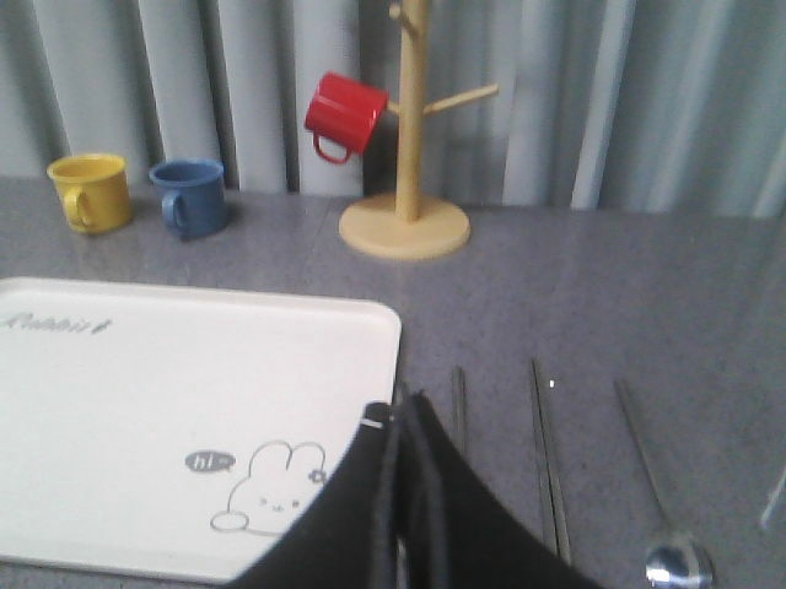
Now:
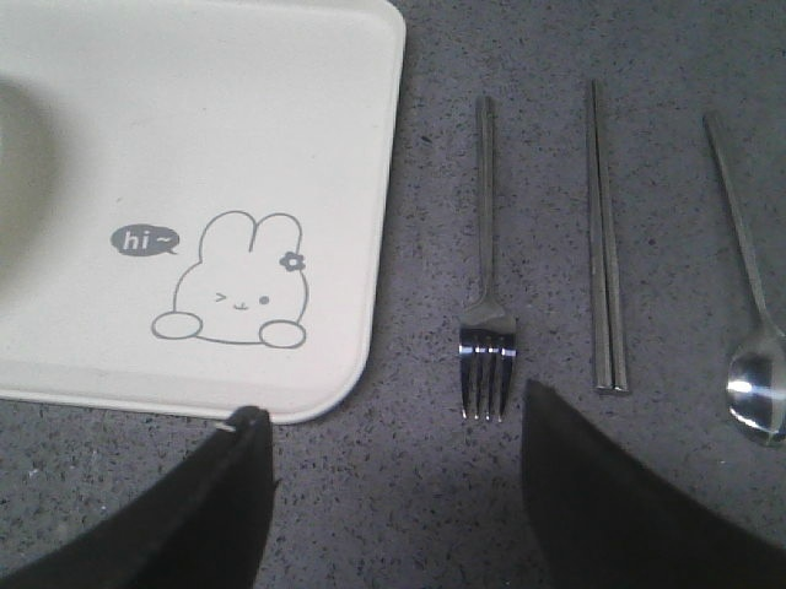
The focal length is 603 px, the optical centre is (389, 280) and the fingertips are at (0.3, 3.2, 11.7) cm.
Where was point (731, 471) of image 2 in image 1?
out of view
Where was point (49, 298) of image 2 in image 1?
[136, 502]
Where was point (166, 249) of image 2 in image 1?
[225, 468]
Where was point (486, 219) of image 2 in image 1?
[461, 448]
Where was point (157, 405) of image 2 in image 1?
[212, 579]
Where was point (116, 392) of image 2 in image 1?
[180, 569]
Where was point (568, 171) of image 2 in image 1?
[519, 416]
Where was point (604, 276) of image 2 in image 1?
[550, 489]
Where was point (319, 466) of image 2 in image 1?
out of view
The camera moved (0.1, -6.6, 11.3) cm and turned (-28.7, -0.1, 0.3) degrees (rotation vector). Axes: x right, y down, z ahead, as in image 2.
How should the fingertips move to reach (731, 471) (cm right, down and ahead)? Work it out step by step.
Same point in image 1: out of view, so can't triangulate
Depth by eye ≈ 24.2 cm
Right of the camera = (x − centre x) × depth ÷ focal length = (731 − 389) × 24.2 ÷ 603 = 13.7 cm
Down from the camera = (y − centre y) × depth ÷ focal length = (471 − 280) × 24.2 ÷ 603 = 7.7 cm
Offset = (right, down, depth) − fingertips = (13.7, 7.7, 24.2) − (0.3, 3.2, 11.7) = (13.4, 4.5, 12.5) cm
Is that point where the fingertips would close? no
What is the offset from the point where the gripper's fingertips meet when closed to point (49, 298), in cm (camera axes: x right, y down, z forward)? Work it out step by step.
Same point in image 1: (136, 502)
Lens distortion: small
Corrected for the turn = (136, 502) rotated by (28.7, 0.1, -0.3) degrees = (151, 191)
Shift in y = 191 − 298 = -107 px
Pixels from centre = 191 − 280 = -89 px
Depth = (focal length × move down − pixels from centre × move ahead) ÷ shift = (603 × (-6.6) − (-89) × 11.3) ÷ (-107) = (-3979.8 − (-1005.7)) ÷ (-107) = -2974.1 ÷ (-107) = 27.8 cm
Right of the camera ≈ -15.5 cm
Down from the camera ≈ 0.8 cm
Offset = (right, down, depth) − fingertips = (-15.5, 0.8, 27.8) − (0.3, 3.2, 11.7) = (-15.8, -2.4, 16.1) cm
Is that point where the fingertips would close? no
